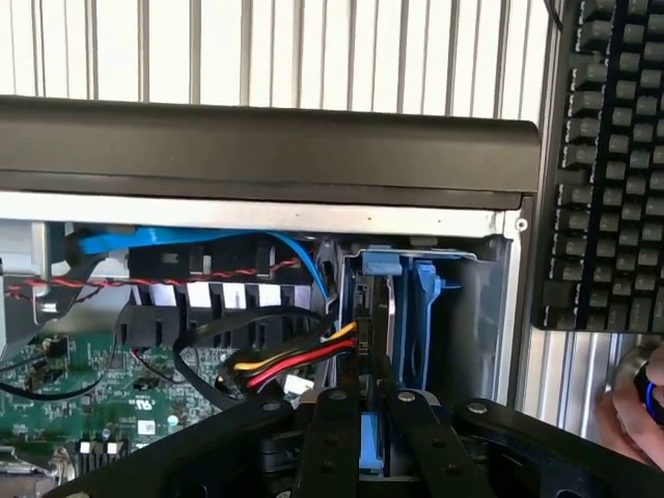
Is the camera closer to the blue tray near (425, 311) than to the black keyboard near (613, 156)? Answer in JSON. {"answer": true}
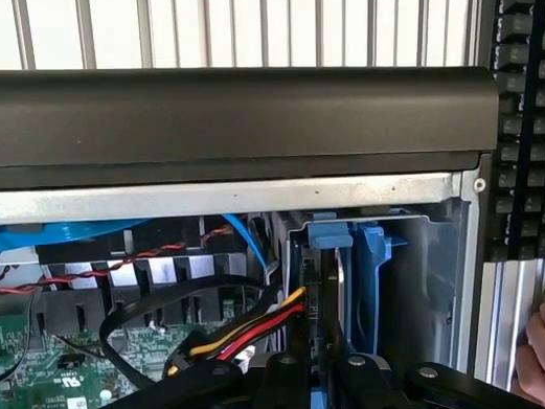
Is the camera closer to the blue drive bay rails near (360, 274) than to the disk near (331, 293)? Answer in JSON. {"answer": false}
